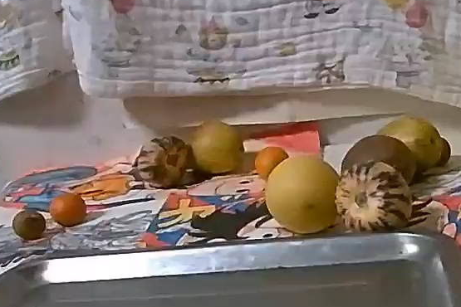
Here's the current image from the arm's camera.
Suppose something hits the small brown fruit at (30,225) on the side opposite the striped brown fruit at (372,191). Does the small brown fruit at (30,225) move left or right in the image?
right
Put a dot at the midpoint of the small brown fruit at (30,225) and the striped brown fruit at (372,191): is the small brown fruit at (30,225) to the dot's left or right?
left
